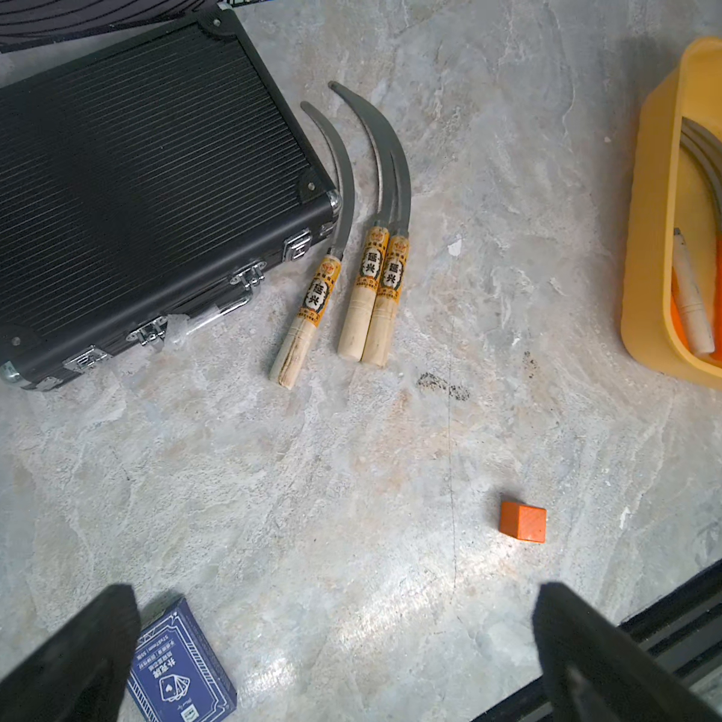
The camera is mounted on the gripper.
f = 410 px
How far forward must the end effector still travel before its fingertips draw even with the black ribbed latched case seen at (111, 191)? 284 millimetres
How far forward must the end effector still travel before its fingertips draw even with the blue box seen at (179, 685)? 118 millimetres
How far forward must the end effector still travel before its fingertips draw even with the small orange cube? 214 millimetres
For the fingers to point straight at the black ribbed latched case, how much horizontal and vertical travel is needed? 177 millimetres left and 60 millimetres up
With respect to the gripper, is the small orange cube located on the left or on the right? right
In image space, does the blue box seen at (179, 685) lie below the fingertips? yes
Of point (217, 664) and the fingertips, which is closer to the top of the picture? the fingertips
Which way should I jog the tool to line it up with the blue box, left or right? left
